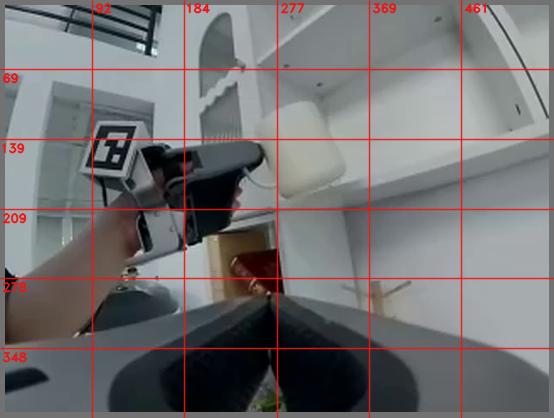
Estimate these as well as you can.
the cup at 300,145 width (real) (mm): 84
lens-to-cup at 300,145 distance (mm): 283
